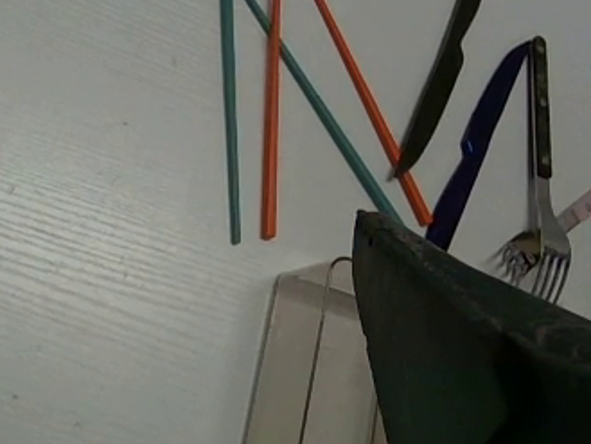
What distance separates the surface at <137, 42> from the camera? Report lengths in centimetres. Approximately 40.1 centimeters
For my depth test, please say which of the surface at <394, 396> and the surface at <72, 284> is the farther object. The surface at <72, 284>
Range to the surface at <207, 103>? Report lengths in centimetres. Approximately 41.6 centimeters
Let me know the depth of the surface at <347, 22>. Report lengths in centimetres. Approximately 48.0 centimeters
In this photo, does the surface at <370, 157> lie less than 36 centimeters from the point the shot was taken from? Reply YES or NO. NO
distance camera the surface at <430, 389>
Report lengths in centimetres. Approximately 11.0 centimeters
